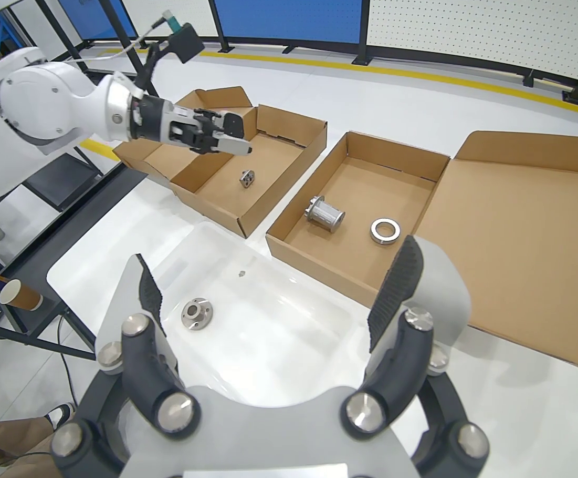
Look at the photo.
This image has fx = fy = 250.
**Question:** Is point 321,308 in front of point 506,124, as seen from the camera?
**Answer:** Yes.

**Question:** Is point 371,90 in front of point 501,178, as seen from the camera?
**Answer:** No.

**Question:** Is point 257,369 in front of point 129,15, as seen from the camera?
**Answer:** Yes.

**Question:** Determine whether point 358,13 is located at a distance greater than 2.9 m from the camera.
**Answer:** No.

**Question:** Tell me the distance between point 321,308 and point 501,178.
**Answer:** 0.350 m.

